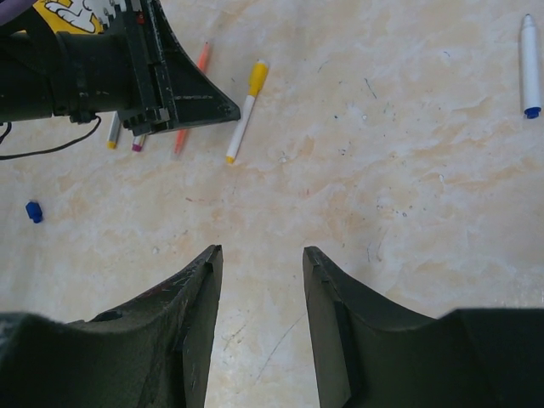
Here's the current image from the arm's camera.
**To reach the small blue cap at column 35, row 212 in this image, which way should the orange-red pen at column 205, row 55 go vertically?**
down

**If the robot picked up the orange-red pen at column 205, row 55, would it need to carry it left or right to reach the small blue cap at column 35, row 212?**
left

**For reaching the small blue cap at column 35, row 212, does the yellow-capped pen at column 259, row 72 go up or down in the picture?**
down

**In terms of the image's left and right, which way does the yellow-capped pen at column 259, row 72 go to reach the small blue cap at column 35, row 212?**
left

